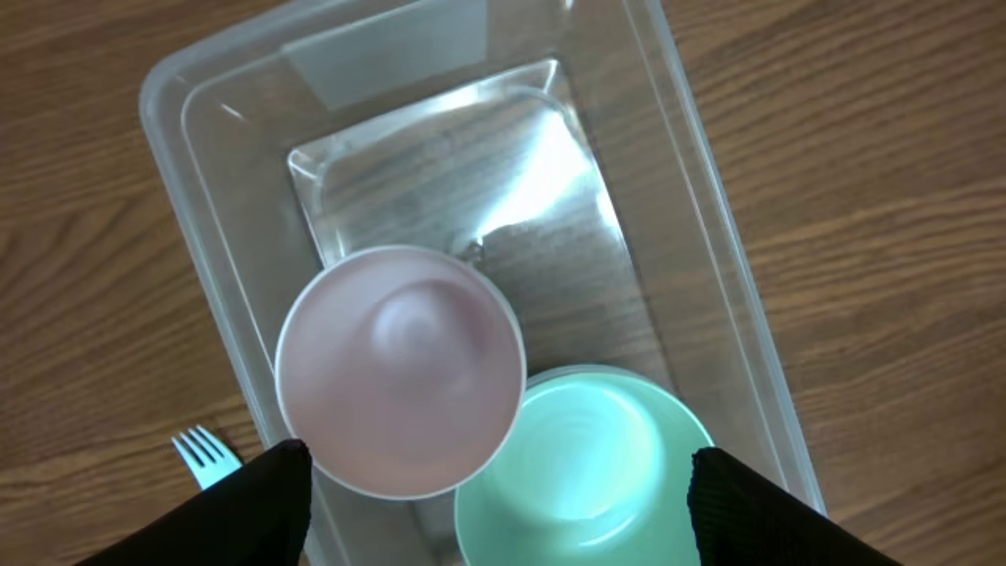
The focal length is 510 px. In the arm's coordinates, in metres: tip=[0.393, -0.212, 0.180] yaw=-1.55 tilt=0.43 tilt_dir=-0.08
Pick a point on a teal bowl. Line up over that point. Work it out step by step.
Teal bowl: at (574, 502)
Where the gripper would land: (492, 387)
Error right in the picture ~ 0.046 m
Error up in the picture ~ -0.087 m
Picture right, in the arm's axes = (cos(yaw), sin(yaw)) = (cos(-1.55), sin(-1.55)) = (0.021, -1.000)
Picture up, in the arm's axes = (-sin(yaw), cos(yaw)) = (1.000, 0.021)
Move = error right * picture right + error up * picture up = 0.046 * (0.021, -1.000) + (-0.087) * (1.000, 0.021) = (-0.086, -0.048) m
Target = tip + move = (0.393, -0.212) + (-0.086, -0.048) = (0.307, -0.260) m
Distance to move = sqrt((-0.086)**2 + (-0.048)**2) = 0.098 m
Already lined up (within 0.02 m)? 0.098 >= 0.02, so no
